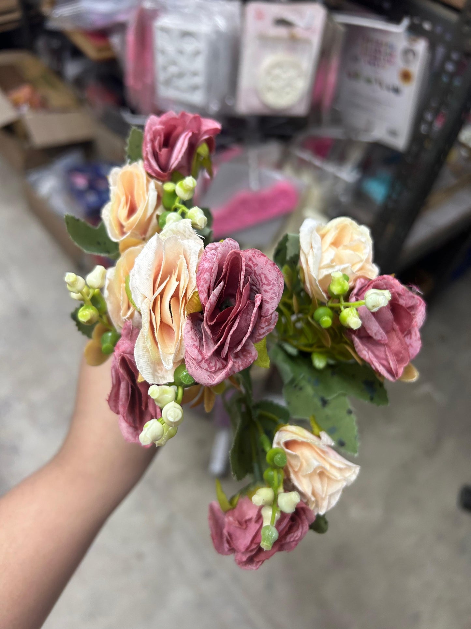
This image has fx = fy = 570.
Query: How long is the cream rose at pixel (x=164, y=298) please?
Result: 72 mm.
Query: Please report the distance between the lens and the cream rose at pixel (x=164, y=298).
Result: 251 mm.
